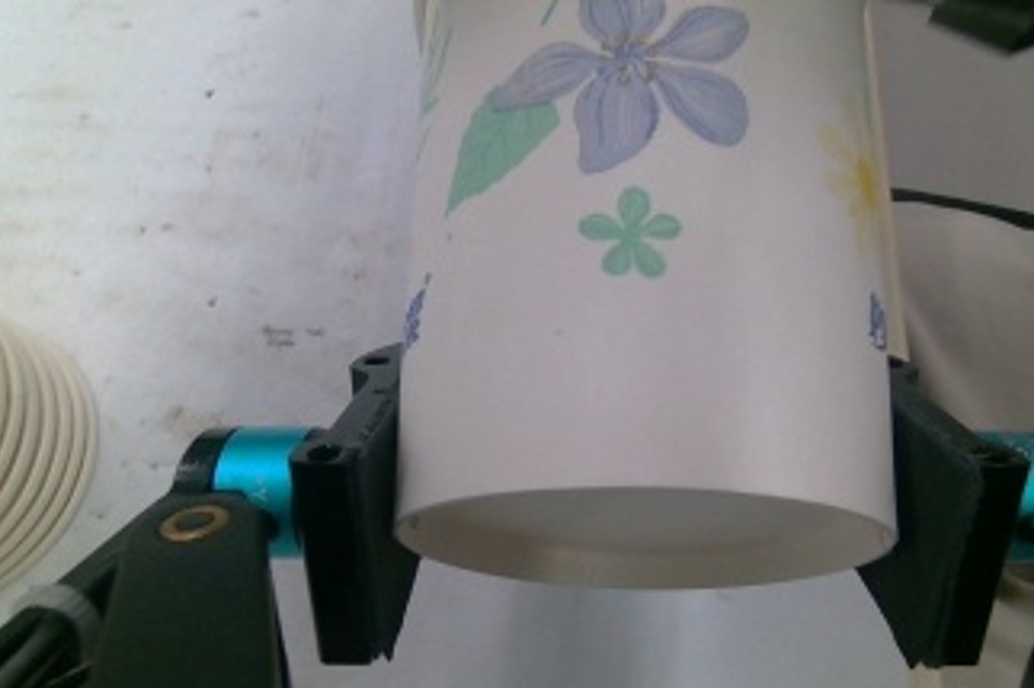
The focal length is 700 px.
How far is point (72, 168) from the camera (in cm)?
19.5
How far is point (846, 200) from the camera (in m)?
0.065
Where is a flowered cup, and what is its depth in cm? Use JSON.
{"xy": [651, 302], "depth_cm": 5.7}
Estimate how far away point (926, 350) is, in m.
0.346
